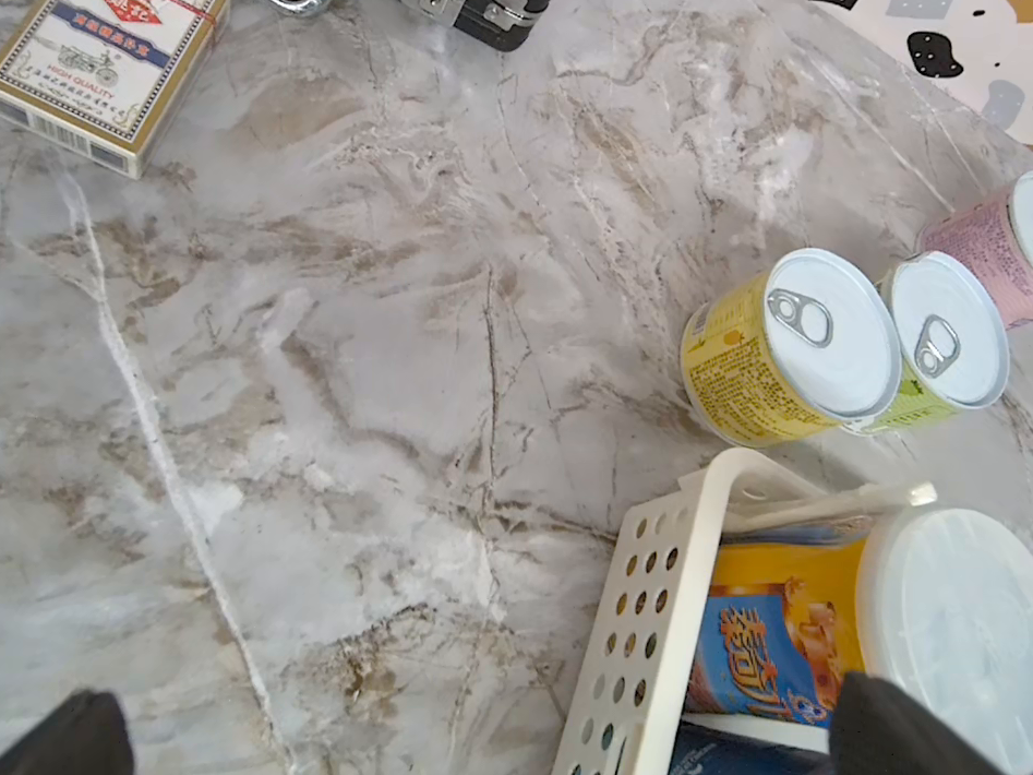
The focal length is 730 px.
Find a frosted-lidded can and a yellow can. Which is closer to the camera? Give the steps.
Frosted-lidded can: at (1029, 241), depth ≈ 39.9 cm
Yellow can: at (795, 346), depth ≈ 31.4 cm
Comparison: 31.4 < 39.9
Answer: yellow can
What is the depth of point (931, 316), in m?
0.351
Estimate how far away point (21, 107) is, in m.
0.272
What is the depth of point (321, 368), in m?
0.298
